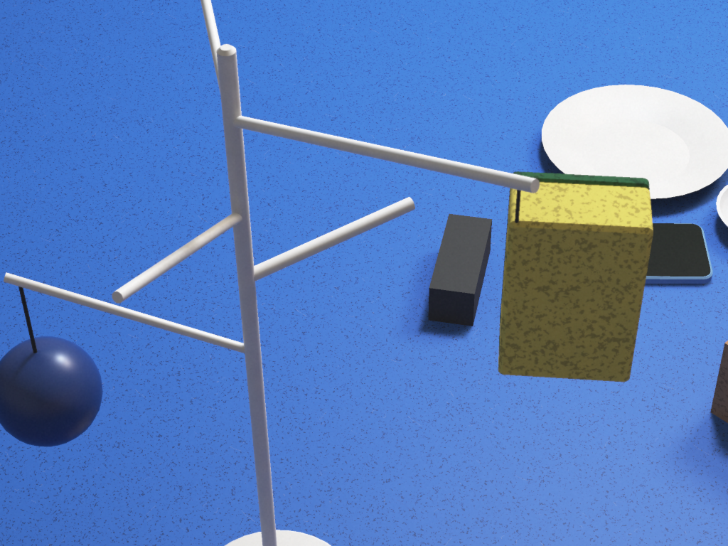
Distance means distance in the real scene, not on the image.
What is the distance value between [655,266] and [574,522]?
285 mm

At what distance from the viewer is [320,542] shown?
3.446ft

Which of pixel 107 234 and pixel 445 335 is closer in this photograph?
pixel 445 335

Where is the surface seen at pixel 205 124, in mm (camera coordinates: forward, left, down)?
(1448, 154, -145)

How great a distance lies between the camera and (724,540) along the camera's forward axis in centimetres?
106.4

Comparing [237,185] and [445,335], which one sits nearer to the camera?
[237,185]

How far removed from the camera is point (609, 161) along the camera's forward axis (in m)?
1.39

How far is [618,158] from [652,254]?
14.1 cm

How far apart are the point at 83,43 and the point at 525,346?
0.98m

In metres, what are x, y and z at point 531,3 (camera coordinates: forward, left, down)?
(1.605, -0.180, -0.290)

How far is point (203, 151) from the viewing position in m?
1.42

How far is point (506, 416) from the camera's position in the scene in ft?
3.79

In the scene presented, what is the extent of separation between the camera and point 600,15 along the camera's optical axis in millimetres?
1586

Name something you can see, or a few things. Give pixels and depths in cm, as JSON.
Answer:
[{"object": "ball", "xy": [48, 392], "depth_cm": 87.2}, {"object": "block", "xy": [460, 270], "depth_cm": 123.0}]

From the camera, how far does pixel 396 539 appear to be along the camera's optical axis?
106.8 centimetres

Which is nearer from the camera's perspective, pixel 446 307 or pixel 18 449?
pixel 18 449

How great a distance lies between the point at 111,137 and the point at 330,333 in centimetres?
34.7

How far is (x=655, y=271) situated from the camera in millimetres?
1267
